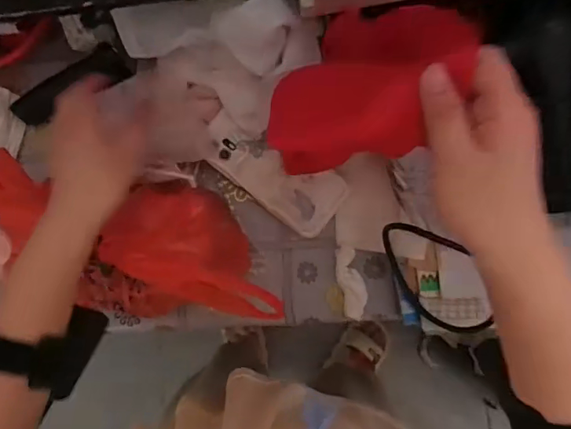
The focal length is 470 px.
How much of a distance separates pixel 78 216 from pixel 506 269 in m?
0.271

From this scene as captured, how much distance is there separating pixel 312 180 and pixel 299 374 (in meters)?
0.836

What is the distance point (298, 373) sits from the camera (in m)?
1.227

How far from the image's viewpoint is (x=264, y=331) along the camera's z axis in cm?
124.7

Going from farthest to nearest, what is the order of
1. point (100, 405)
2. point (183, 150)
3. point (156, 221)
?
point (100, 405), point (183, 150), point (156, 221)

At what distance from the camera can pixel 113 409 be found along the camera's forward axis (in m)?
1.204

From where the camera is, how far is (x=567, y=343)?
25.2cm

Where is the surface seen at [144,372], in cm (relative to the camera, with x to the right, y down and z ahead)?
(-37.9, 42.5, 124.8)

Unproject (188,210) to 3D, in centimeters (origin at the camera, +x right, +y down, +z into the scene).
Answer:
(-9.9, -0.4, 47.3)

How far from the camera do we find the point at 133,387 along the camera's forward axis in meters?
1.232

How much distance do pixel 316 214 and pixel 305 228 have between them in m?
0.018

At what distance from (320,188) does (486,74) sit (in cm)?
27.8

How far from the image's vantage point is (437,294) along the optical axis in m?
0.500

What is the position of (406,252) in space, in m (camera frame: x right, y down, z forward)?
(0.122, 0.039, 0.501)

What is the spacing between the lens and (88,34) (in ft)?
1.705

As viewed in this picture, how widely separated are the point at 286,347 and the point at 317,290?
749 mm

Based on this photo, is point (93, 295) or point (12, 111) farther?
point (12, 111)

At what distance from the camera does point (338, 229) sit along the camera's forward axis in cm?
53.2

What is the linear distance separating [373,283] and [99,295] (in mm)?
293

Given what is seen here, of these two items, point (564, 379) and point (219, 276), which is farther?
point (219, 276)

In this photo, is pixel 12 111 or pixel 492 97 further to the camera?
pixel 12 111

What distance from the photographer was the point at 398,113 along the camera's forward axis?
283 millimetres

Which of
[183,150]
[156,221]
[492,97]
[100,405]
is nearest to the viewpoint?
[492,97]
